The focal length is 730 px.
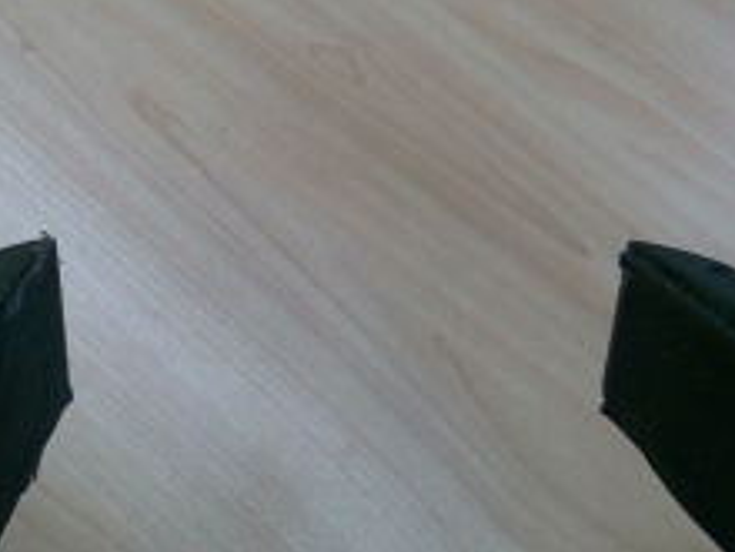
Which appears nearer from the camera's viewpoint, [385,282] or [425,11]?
[385,282]

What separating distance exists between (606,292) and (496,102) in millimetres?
73

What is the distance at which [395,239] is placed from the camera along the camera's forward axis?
22.7 centimetres

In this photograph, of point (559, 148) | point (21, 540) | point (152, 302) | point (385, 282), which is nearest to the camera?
point (21, 540)

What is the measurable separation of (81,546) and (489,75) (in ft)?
0.643

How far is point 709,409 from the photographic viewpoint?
84 mm

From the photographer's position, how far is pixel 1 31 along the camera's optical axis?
0.205 meters

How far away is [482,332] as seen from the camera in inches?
8.94

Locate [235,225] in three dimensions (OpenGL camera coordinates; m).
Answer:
(-0.039, 0.015, -0.211)

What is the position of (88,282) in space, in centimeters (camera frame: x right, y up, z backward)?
(-7.7, -0.2, -19.3)

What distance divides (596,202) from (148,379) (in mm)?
159

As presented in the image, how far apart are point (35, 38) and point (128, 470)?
131 mm

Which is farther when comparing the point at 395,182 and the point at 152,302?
the point at 395,182

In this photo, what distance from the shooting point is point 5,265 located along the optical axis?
8.3cm

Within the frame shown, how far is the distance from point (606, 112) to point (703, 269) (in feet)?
0.638

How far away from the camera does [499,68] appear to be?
260 mm

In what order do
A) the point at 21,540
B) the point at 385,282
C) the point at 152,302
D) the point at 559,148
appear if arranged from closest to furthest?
1. the point at 21,540
2. the point at 152,302
3. the point at 385,282
4. the point at 559,148

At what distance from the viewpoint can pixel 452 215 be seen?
0.775ft

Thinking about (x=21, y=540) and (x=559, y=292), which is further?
(x=559, y=292)

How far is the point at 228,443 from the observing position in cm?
19.3

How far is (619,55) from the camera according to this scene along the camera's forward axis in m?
0.280

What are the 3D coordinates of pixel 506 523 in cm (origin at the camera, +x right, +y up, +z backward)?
(3.7, -6.8, -21.2)

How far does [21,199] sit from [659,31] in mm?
242
